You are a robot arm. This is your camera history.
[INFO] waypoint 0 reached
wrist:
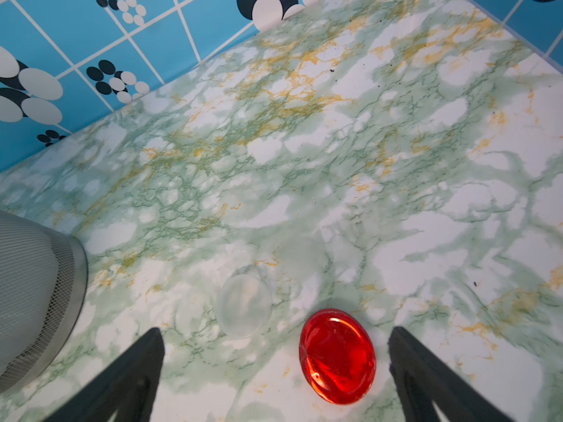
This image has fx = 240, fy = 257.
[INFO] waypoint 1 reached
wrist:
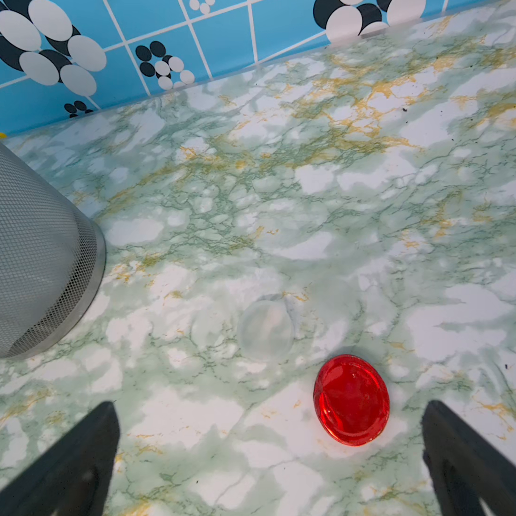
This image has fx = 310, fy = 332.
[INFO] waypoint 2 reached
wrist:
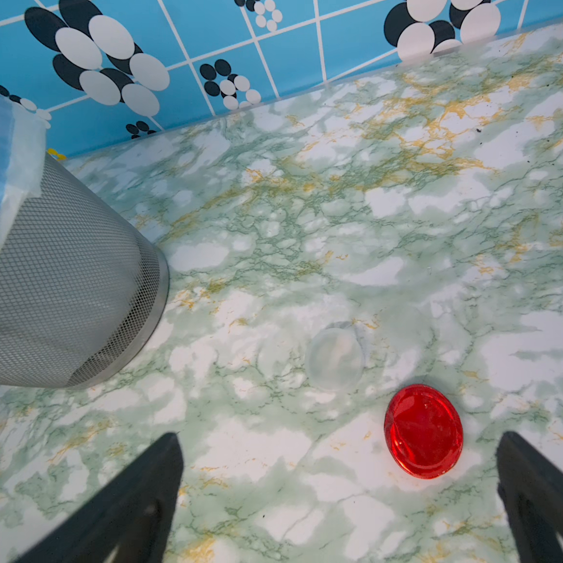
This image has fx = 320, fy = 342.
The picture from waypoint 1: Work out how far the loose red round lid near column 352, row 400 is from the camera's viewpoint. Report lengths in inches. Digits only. 10.3
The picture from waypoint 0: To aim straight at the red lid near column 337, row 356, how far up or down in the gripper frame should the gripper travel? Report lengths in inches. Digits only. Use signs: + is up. -3.9
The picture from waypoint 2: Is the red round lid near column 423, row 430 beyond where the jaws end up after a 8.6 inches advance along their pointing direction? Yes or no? No.
